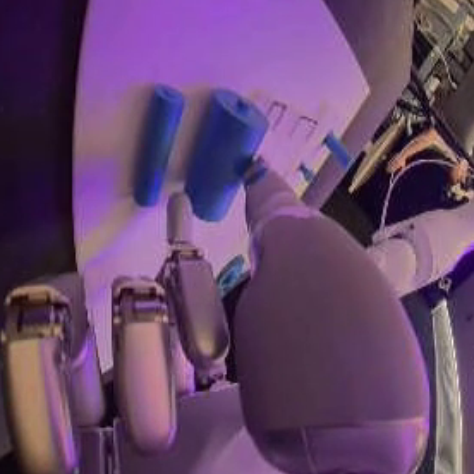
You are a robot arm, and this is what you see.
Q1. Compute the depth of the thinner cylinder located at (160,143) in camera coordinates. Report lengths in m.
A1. It's roughly 0.093 metres from the lens.

